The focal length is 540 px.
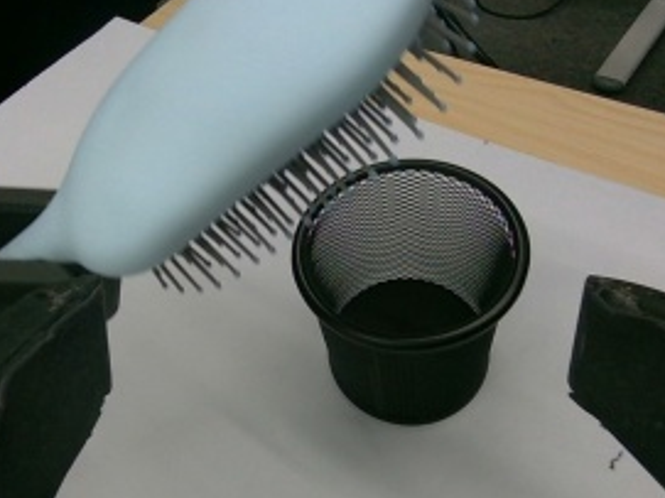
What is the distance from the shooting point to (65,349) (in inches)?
2.74

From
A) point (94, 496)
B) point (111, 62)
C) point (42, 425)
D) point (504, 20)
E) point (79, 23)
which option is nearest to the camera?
point (42, 425)

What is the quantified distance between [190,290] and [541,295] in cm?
20.3

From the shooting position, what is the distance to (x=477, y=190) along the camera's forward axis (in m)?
0.22

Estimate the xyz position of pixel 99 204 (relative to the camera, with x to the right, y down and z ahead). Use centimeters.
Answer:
(-5.6, -1.1, 12.5)

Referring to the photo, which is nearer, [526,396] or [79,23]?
[526,396]

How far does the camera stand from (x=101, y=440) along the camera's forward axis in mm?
275

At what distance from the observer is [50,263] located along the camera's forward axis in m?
0.14

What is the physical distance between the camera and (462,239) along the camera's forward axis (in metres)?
0.25

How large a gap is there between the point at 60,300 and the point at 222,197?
0.177ft

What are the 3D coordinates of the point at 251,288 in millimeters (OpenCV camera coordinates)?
(-50, 24, 323)

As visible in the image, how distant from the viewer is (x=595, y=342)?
0.289ft

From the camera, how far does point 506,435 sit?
0.842ft

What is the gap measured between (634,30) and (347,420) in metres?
1.46

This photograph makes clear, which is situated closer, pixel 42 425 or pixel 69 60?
pixel 42 425

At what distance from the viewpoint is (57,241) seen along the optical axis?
138mm

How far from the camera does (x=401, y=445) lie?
0.849 feet

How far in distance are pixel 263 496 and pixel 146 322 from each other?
5.02 inches

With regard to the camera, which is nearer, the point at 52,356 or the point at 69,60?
the point at 52,356

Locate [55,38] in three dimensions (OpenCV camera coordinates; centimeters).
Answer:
(-63.6, -48.4, 118.4)

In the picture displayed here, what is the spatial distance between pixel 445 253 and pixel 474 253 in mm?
23

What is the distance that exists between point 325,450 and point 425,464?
48 mm

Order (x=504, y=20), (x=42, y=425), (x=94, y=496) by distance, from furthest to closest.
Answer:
(x=504, y=20) > (x=94, y=496) > (x=42, y=425)
